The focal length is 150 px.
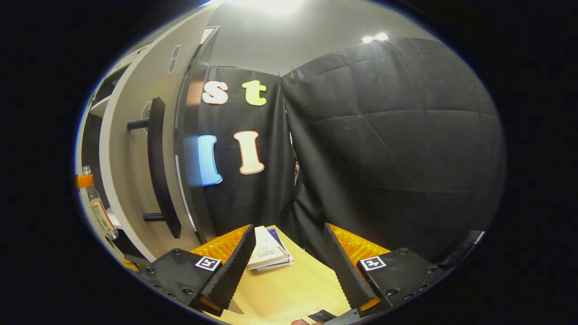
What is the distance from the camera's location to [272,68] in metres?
1.01

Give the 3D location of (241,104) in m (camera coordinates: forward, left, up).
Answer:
(0.862, 0.333, 0.478)

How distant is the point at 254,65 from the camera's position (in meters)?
0.92

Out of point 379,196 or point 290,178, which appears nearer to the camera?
point 379,196

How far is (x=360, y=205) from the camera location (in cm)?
62.4

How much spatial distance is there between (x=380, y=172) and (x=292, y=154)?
2.061 feet

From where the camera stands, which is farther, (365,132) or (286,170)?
(286,170)

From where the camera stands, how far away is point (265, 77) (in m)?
0.95

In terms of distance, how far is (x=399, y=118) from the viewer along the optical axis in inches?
16.43

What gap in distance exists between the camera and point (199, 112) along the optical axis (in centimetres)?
65.7

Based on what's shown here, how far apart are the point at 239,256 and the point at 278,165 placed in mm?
907

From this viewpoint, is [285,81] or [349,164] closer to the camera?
[349,164]

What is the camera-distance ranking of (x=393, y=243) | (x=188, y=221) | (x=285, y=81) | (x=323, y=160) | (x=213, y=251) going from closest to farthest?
(x=213, y=251) < (x=188, y=221) < (x=393, y=243) < (x=323, y=160) < (x=285, y=81)

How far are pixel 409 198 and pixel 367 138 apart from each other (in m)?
0.35

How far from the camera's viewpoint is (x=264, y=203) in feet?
3.10

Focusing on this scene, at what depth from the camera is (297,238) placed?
1026mm

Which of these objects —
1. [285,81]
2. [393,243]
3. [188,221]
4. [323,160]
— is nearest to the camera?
[188,221]

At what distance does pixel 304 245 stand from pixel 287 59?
1.96 meters

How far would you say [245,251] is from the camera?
3.97 inches

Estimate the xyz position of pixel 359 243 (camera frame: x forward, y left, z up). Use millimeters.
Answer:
(91, -57, -73)

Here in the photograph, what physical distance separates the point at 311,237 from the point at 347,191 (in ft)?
1.70

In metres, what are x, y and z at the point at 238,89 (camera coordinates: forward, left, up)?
(0.838, 0.368, 0.621)

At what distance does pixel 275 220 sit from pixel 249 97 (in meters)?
1.04
